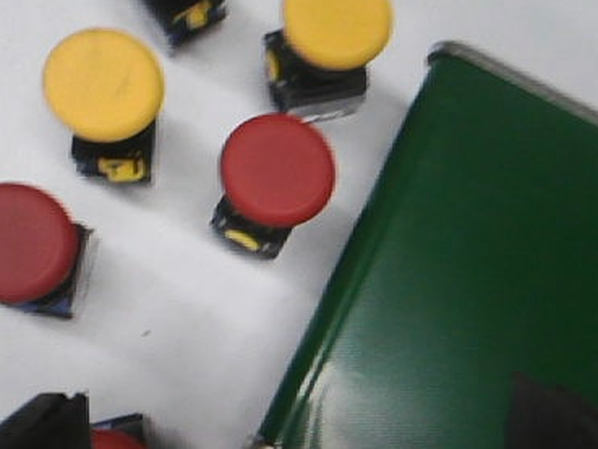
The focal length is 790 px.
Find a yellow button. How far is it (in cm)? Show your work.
Position in the image: (104, 78)
Edges: (44, 85), (162, 85)
Apparent size = 162 - 44 = 118 px
Real size: about 3.7 cm
Distance = focal length * real size / apparent size = 790 * 3.7 / 118 = 24.8 cm
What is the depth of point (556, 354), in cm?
26.5
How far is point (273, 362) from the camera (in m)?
0.321
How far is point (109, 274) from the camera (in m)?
0.319
